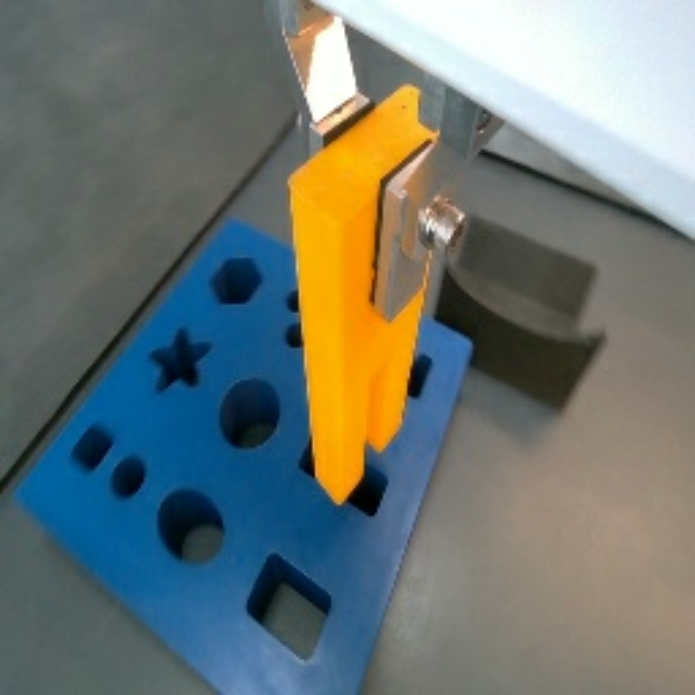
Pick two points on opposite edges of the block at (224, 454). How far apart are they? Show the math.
Actual size ≈ 22.8 cm
Edges: (95, 388), (404, 547)
Size in the image = √((404 − 95)² + (547 − 388)²) = 348 px
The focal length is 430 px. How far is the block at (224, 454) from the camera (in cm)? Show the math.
Distance from the camera = focal length × actual size / size in the image = 430 × 22.8 / 348 = 28.2 cm
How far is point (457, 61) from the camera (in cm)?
7.5
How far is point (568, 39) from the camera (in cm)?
6.5
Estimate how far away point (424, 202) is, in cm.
11.6
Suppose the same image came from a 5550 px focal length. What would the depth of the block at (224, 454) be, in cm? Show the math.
Distance from the camera = focal length × actual size / size in the image = 5550 × 22.8 / 348 = 363.6 cm
